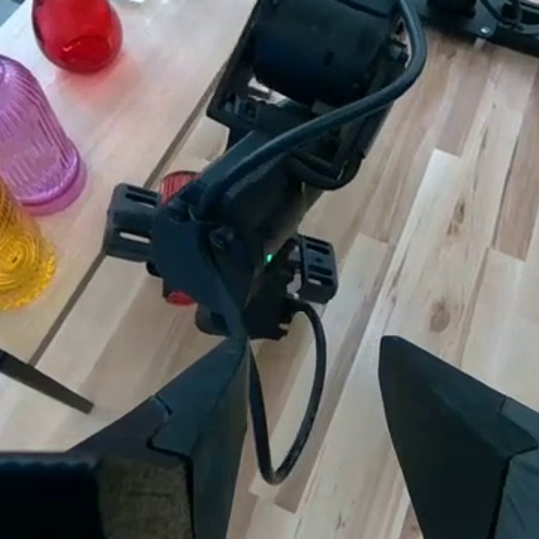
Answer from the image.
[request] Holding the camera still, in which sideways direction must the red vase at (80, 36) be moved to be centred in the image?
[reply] Right
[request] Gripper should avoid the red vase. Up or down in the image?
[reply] Down
